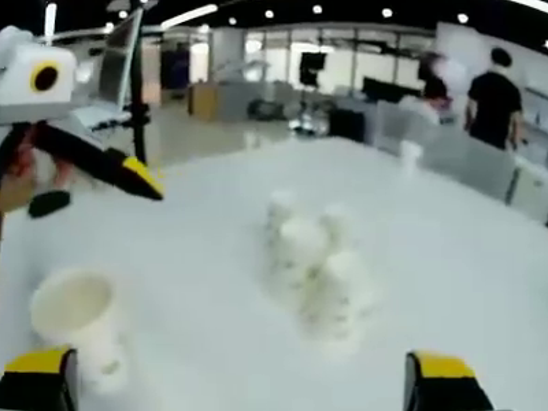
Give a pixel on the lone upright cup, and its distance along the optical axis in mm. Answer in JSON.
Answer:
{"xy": [78, 318], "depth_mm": 169}

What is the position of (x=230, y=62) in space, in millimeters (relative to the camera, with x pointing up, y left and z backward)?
(2579, 702, -4733)

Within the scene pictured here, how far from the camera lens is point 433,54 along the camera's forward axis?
229.3cm

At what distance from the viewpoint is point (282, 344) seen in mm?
265

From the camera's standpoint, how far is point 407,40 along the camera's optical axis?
164.32 inches

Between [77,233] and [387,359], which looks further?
[77,233]

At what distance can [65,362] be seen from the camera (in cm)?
7.3

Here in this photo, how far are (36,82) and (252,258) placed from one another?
13.06 inches

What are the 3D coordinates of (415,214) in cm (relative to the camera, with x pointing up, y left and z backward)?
(-1.5, -31.1, -58.3)

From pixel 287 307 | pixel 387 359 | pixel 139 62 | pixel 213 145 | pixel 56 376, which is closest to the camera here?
pixel 56 376

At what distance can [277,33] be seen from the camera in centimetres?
490.1

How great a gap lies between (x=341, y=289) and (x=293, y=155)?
67.5 cm

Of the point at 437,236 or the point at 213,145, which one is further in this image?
the point at 213,145

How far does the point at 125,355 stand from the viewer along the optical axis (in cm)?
22.2

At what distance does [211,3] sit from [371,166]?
5145 millimetres

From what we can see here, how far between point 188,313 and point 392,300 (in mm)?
249

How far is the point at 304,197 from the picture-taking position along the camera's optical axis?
597 mm

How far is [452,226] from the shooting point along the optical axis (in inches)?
21.82
